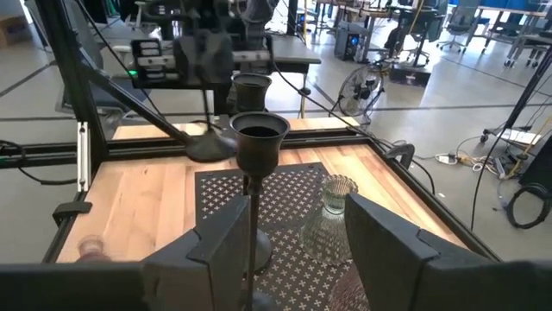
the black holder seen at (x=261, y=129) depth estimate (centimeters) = 16
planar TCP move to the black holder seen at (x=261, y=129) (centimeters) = left: 2, up: 1
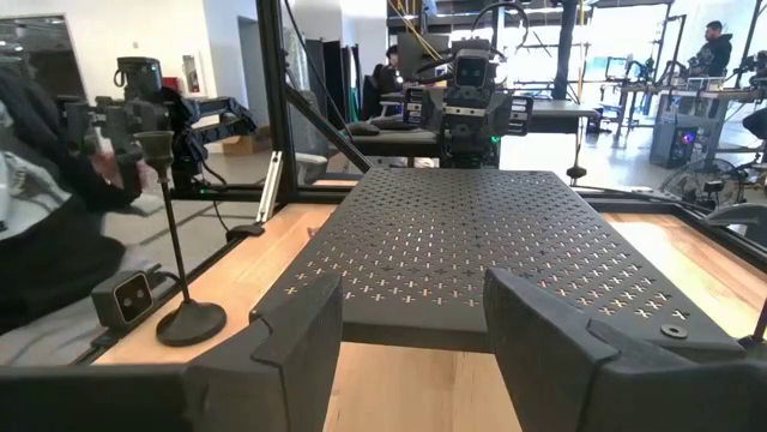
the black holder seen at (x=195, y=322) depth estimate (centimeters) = 41
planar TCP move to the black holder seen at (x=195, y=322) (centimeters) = left: 21, down: 19
